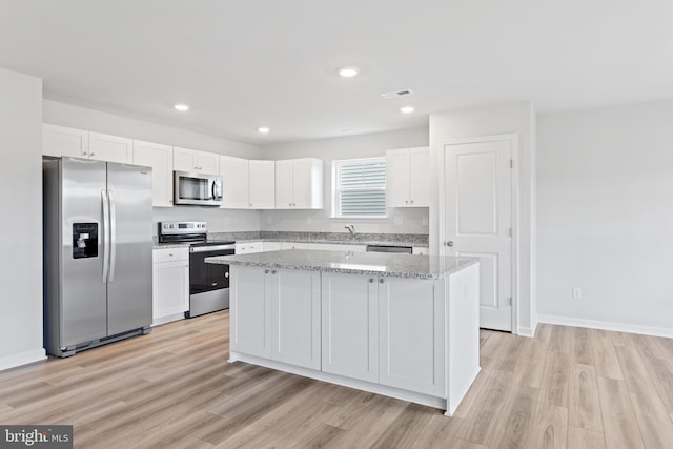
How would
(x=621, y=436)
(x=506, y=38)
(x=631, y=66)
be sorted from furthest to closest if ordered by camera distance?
(x=631, y=66), (x=506, y=38), (x=621, y=436)

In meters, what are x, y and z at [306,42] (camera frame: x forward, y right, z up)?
(2.80, -0.21, 1.25)

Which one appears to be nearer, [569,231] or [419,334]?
[419,334]

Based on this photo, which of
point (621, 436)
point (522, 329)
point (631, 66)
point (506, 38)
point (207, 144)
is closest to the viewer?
point (621, 436)

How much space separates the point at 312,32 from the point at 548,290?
390 cm

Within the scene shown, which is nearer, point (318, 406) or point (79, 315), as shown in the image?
point (318, 406)

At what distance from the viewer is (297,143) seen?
21.5ft

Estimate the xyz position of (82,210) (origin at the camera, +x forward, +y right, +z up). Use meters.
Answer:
(3.64, -2.27, 0.12)

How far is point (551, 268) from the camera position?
4.71 m

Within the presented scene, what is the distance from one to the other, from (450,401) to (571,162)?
11.1 ft

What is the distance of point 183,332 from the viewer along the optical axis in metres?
4.31

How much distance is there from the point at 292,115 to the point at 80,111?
2.28 meters

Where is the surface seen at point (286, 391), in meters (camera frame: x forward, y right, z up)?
(2.85, -0.35, -1.17)

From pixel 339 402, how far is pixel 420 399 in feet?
1.73

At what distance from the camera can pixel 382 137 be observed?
5.83 meters

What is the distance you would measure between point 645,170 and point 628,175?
0.49 ft

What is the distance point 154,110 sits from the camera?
4.55 m

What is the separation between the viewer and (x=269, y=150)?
6844mm

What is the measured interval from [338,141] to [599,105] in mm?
3337

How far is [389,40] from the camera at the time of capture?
2.77 metres

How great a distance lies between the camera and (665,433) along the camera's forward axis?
2271mm

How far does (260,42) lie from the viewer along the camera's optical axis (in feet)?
9.21

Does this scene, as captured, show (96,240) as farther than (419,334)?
Yes
